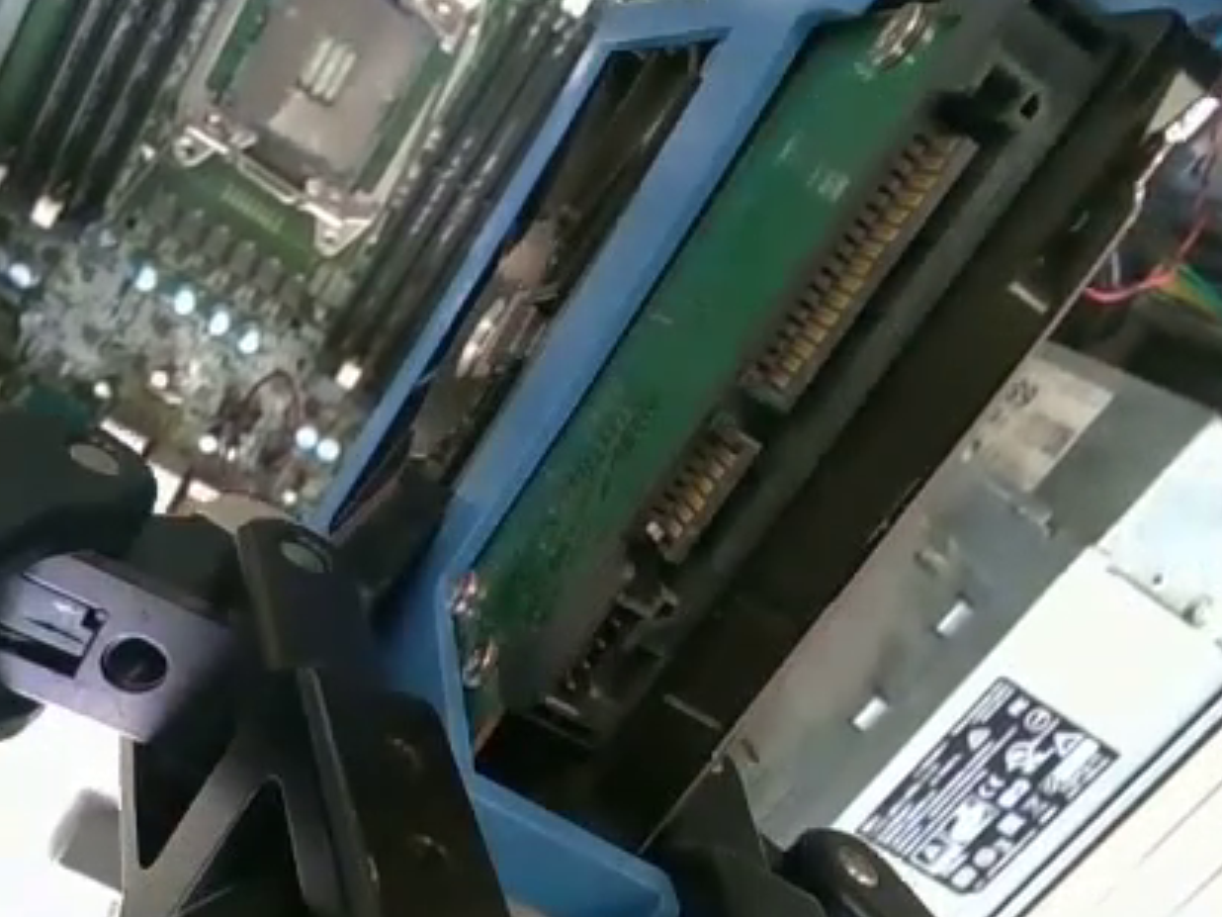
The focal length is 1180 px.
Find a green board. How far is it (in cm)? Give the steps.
Position in the image: (837, 123)
Endpoints: (466, 649), (877, 67)
Size in pixels = sqrt((877 - 466)^2 + (649 - 67)^2) = 712 px
Physical size ≈ 7.1 cm
Depth = focal length * physical size / size in pixels = 1180 * 7.1 / 712 = 11.8 cm
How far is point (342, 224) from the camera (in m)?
0.42
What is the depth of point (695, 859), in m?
0.11
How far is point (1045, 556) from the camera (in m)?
0.33
